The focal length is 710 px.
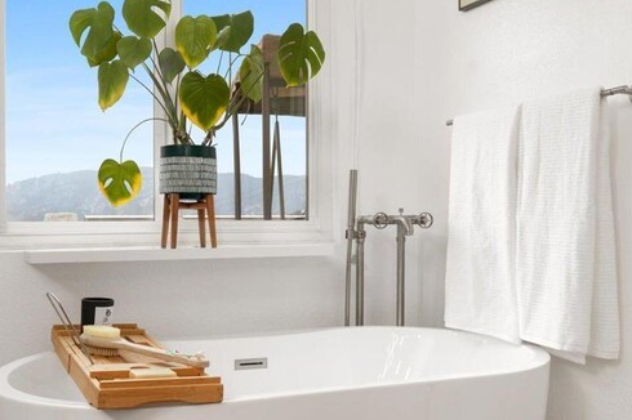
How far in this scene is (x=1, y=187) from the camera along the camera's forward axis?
221 cm

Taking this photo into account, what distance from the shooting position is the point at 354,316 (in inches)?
104

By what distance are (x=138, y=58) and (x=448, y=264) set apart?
119 centimetres

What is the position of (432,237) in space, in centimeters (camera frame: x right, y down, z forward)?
(44, 10, 271)

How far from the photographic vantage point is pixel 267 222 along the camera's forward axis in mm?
2614

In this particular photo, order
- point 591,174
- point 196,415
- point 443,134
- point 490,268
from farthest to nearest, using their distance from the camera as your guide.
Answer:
point 443,134
point 490,268
point 591,174
point 196,415

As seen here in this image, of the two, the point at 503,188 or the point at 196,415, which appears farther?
the point at 503,188

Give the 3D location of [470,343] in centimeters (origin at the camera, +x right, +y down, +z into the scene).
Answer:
(48, 41, 222)

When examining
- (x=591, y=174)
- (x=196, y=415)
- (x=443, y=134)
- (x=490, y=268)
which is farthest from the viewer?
(x=443, y=134)

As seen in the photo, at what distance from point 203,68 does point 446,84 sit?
2.89 ft

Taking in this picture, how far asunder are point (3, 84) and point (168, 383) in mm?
1298

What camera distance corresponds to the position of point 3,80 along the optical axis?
7.30 feet

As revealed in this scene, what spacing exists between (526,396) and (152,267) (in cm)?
121

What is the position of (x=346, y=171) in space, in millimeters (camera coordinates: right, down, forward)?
(112, -141, 2658)

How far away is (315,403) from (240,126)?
1316 mm

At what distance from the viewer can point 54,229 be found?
2.29 m

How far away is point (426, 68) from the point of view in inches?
108

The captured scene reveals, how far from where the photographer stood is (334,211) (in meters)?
2.66

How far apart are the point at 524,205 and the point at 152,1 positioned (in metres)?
1.26

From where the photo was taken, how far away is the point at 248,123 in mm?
2610

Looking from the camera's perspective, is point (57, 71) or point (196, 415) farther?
point (57, 71)

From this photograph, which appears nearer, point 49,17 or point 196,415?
point 196,415

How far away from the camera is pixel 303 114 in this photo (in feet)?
8.86
